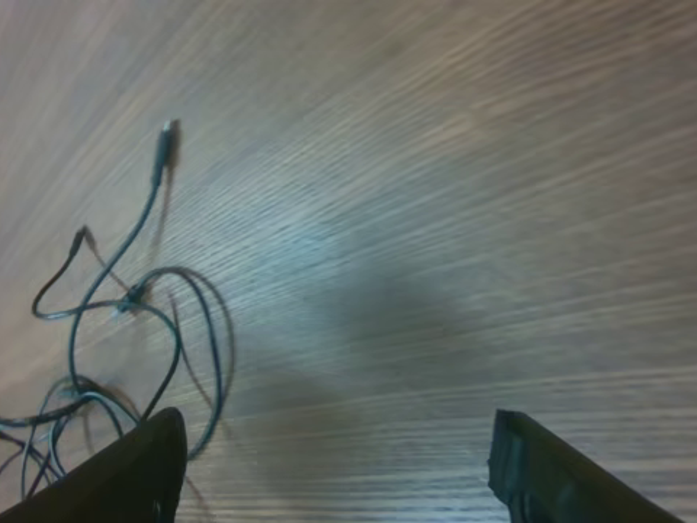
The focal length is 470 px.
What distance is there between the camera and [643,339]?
0.146 metres

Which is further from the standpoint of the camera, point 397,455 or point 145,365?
point 145,365

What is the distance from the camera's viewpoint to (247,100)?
0.827 ft

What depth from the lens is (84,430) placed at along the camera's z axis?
1.297ft

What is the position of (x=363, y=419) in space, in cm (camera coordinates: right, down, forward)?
(0.7, 7.2, 21.5)

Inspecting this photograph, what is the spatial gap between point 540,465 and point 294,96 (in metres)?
0.202

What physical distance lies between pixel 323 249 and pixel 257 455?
0.125m

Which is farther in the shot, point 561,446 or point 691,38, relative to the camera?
point 691,38

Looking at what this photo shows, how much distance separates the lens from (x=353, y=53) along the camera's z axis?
20.8cm

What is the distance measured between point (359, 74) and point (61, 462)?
1.446 ft

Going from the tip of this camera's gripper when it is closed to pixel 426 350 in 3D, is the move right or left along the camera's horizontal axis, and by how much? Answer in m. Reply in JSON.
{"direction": "right", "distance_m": 0.033}

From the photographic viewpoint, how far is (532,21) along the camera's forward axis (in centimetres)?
16.2

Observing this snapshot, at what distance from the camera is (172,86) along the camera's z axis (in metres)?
0.294

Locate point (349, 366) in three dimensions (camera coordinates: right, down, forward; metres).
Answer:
(0.000, 0.049, 0.218)

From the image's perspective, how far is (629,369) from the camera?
0.489 feet

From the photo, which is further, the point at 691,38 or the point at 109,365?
the point at 109,365

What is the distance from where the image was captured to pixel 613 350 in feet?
0.497

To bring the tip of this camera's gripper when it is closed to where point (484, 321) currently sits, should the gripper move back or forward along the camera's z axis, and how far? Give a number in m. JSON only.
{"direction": "forward", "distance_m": 0.083}

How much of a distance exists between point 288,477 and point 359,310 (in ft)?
0.343

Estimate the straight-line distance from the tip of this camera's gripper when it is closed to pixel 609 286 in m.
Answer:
0.105

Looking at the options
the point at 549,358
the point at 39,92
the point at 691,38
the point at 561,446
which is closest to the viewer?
the point at 561,446

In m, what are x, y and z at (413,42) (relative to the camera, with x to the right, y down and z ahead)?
(0.026, -0.088, 0.190)

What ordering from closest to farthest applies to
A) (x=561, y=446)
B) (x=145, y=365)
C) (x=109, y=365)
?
1. (x=561, y=446)
2. (x=145, y=365)
3. (x=109, y=365)

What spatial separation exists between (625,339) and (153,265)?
0.277 metres

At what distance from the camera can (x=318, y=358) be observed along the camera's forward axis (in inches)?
9.02

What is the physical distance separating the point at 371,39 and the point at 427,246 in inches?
3.65

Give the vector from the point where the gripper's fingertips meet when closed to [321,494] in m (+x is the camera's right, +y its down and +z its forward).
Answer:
(-0.012, 0.081, 0.138)
